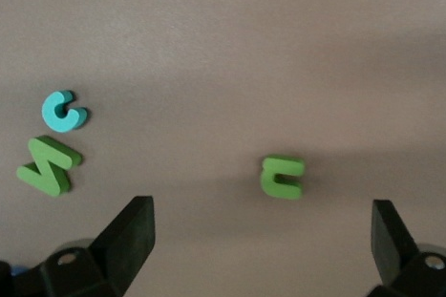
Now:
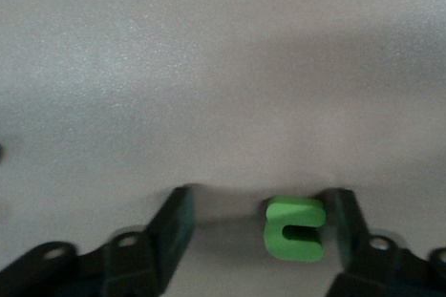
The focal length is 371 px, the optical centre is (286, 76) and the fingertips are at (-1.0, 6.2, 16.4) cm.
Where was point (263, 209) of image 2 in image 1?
[260, 161]
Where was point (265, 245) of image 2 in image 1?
[261, 186]
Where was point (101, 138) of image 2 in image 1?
[155, 109]
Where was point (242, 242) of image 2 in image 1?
[245, 182]
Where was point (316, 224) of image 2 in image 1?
[297, 174]
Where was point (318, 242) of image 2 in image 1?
[297, 186]
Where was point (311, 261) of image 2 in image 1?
[292, 198]
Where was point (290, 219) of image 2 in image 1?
[279, 169]
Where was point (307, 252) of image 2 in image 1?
[289, 192]
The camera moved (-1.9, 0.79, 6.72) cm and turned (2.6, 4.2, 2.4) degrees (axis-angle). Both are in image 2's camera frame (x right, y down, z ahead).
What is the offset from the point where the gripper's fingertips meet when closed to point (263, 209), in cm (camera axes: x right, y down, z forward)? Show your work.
In image 1: (260, 161)
Lens distortion: small
With the camera's turn undone = (260, 161) rotated by (-2.6, -4.2, -2.4) degrees = (236, 181)
Parallax in y = 181 - 209 = -28 px
Pixels from centre = 181 - 76 = 105 px
Depth = (focal length * move down - pixels from centre * move ahead) / parallax = (371 * 0.79 - 105 * 6.72) / (-28) = (293.09 - 705.6) / (-28) = -412.51 / (-28) = 14.7 cm
Right of the camera = (x - centre x) * depth / focal length = (263 - 286) * 14.7 / 371 = -0.9 cm
Down from the camera = (y - centre y) * depth / focal length = (209 - 76) * 14.7 / 371 = 5.3 cm
Offset = (right, down, depth) - fingertips = (-0.9, 5.3, 14.7) - (-1.0, 6.2, 16.4) = (0.1, -0.9, -1.7) cm
Is that point where the fingertips would close? maybe
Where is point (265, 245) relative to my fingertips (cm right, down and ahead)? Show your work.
In image 1: (261, 186)
Lens distortion: small
With the camera's turn undone = (261, 186) rotated by (-2.6, -4.2, -2.4) degrees = (238, 207)
Parallax in y = 207 - 245 = -38 px
Pixels from centre = 207 - 76 = 131 px
Depth = (focal length * move down - pixels from centre * move ahead) / parallax = (371 * 0.79 - 131 * 6.72) / (-38) = (293.09 - 880.32) / (-38) = -587.23 / (-38) = 15.5 cm
Right of the camera = (x - centre x) * depth / focal length = (265 - 286) * 15.5 / 371 = -0.9 cm
Down from the camera = (y - centre y) * depth / focal length = (245 - 76) * 15.5 / 371 = 7.1 cm
Offset = (right, down, depth) - fingertips = (-0.9, 7.1, 15.5) - (-1.0, 6.2, 16.4) = (0.1, 0.9, -0.9) cm
Is that point where the fingertips would close? yes
